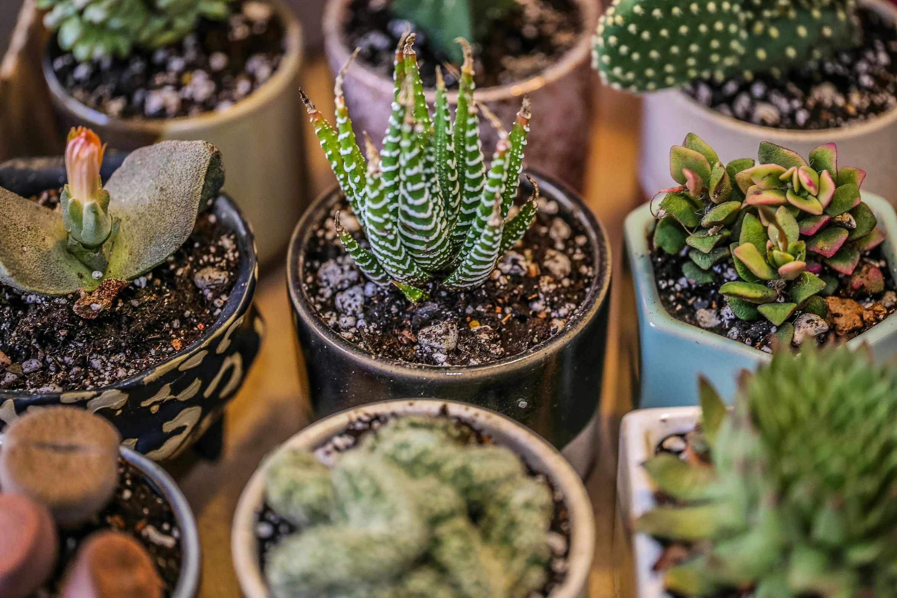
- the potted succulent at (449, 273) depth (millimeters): 336
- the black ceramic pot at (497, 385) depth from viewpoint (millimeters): 307
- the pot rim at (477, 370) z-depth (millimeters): 303
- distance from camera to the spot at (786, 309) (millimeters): 307
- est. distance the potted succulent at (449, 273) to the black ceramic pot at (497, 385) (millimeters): 40
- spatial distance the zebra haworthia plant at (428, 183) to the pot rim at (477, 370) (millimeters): 43
